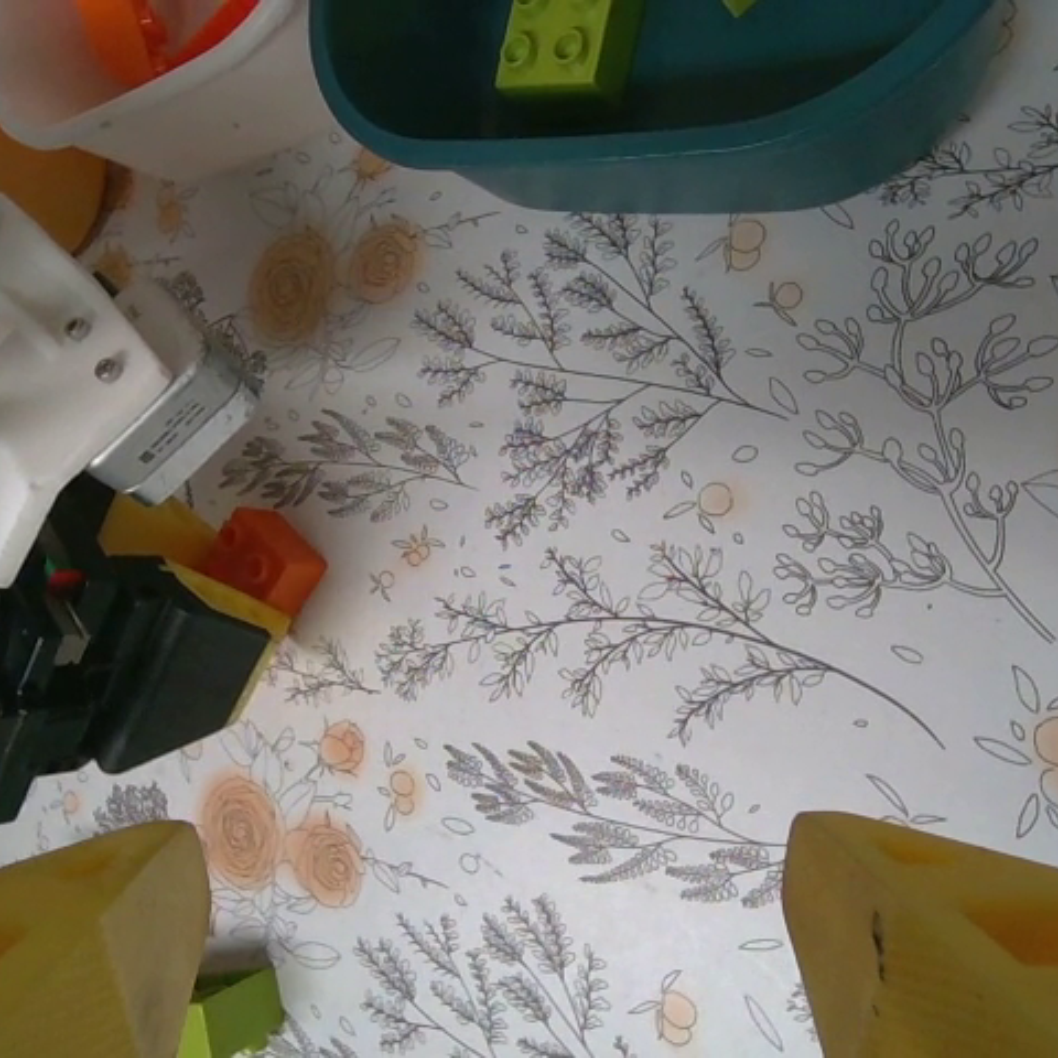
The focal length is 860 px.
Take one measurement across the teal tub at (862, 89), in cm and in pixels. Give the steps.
Actual size ≈ 14.6 cm
Edges: (331, 105), (964, 105)
Size in pixels = 964 - 331 = 633 px
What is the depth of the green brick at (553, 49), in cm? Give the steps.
Actual size ≈ 3.7 cm
Edges: (501, 49), (633, 49)
Size in pixels = 633 - 501 = 132 px
Distance = focal length * actual size / size in pixels = 860 * 3.7 / 132 = 24.1 cm
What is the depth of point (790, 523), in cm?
21.5
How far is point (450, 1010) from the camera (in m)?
0.256
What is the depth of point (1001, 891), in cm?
7.1
